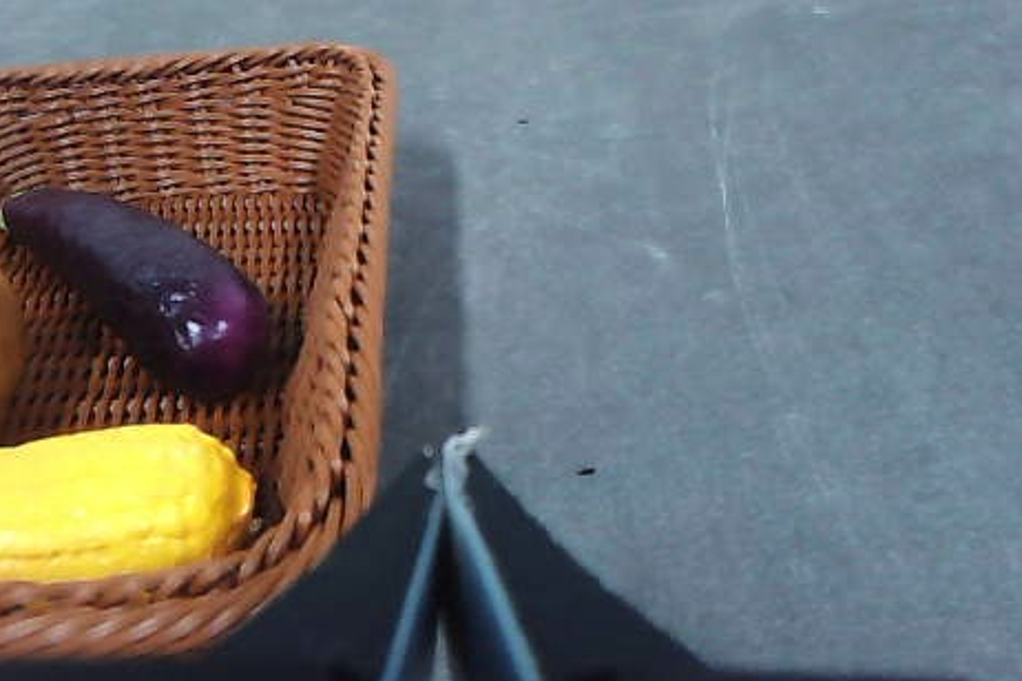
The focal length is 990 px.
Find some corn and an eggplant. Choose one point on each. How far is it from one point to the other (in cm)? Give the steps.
Corn: pixel (127, 498), depth ~ 22.4 cm
Eggplant: pixel (191, 317), depth ~ 29.3 cm
Offset in the image plane ~ 3.8 cm
Depth offset = 29.3 - 22.4 = 6.9 cm
Straight-line distance = sqrt(offset in the image plane**2 + depth offset**2) = sqrt(3.8**2 + 6.9**2) = 7.9 cm
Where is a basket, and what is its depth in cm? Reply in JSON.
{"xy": [259, 144], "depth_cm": 42.1}
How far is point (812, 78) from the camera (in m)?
0.505
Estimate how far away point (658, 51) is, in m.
0.550
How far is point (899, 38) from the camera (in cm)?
54.0
